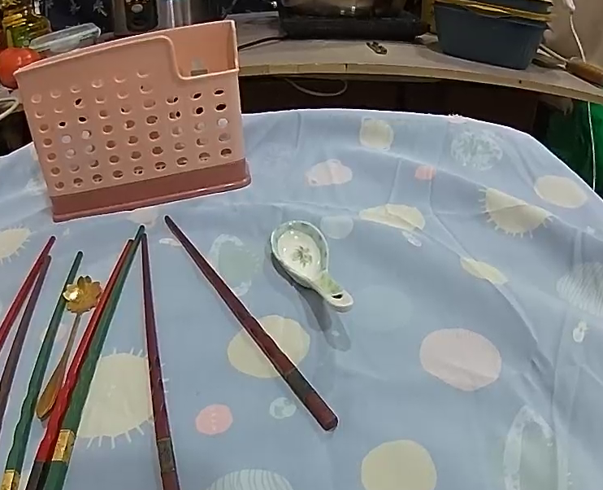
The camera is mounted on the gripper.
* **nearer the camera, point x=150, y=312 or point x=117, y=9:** point x=150, y=312
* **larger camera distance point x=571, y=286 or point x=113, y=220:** point x=113, y=220
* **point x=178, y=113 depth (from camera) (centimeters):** 41
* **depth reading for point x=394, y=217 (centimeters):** 38
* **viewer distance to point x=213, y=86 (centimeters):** 40
